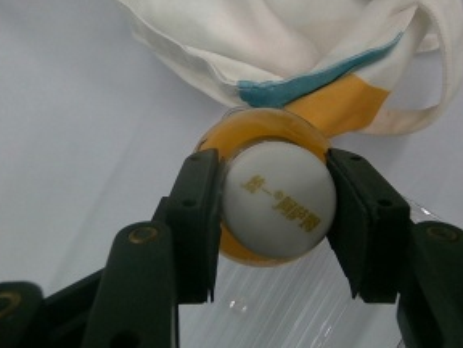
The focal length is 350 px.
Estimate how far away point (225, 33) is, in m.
0.207
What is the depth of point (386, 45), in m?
0.177
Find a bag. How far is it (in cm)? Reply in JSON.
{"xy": [295, 36], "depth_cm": 20.4}
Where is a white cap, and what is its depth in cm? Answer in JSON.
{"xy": [278, 184], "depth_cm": 9.0}
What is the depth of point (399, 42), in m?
0.186
